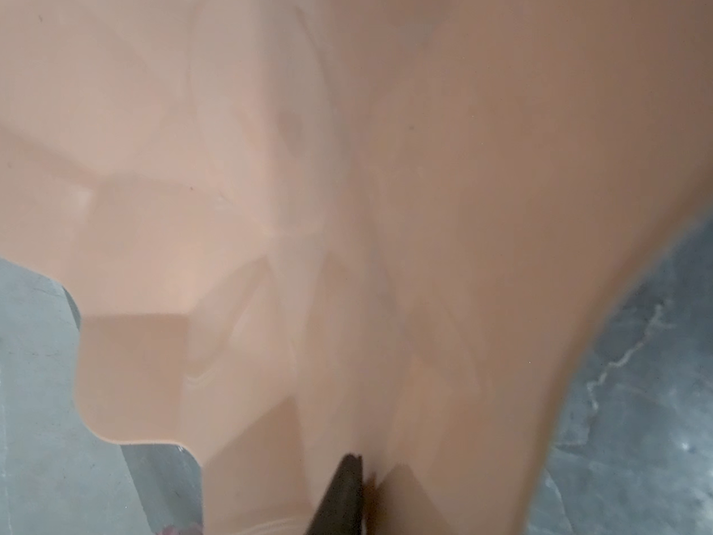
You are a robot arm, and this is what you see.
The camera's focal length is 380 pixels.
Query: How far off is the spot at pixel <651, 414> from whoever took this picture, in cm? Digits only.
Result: 8
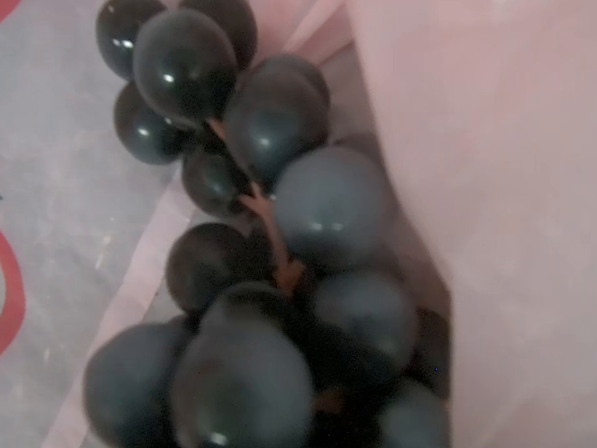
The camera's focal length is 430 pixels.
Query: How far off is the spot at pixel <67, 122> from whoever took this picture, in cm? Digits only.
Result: 11
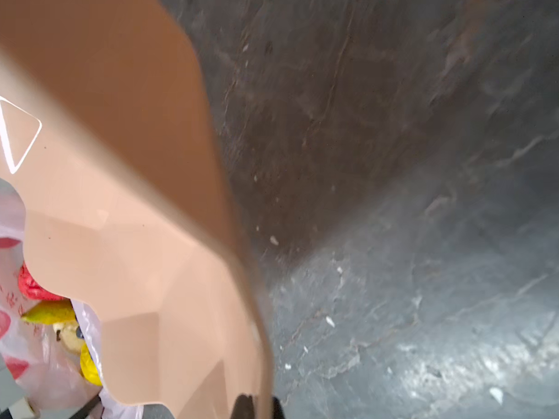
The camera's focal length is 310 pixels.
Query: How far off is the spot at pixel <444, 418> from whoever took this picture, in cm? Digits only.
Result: 15
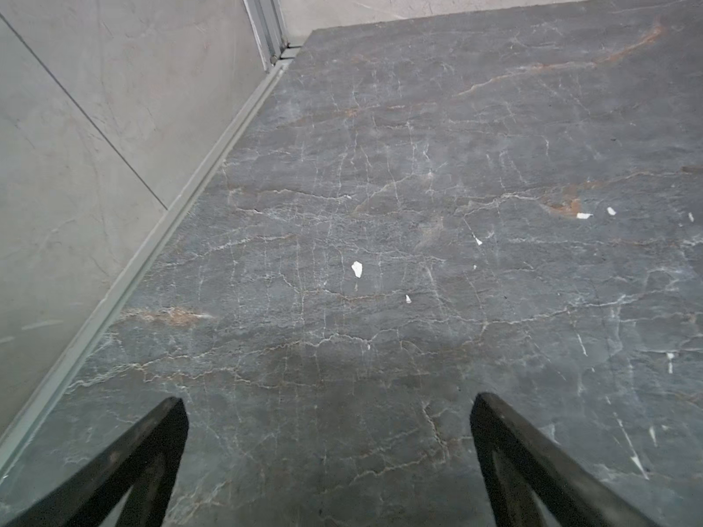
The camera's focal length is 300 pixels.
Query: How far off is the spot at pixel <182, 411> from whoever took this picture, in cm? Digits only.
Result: 9
